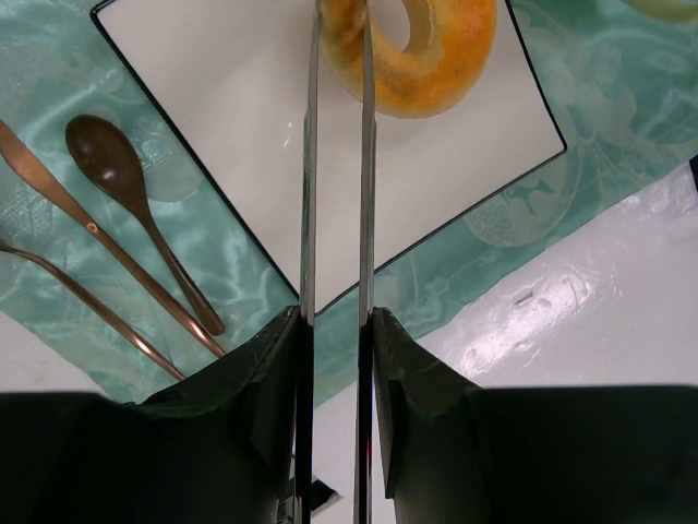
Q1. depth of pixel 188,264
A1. 285mm

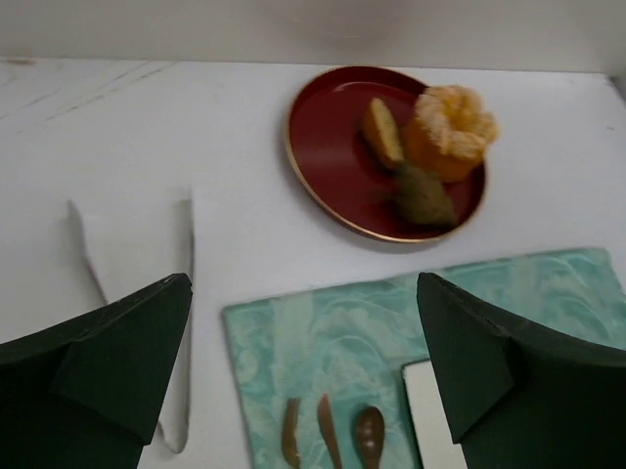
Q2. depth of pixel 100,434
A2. 92mm

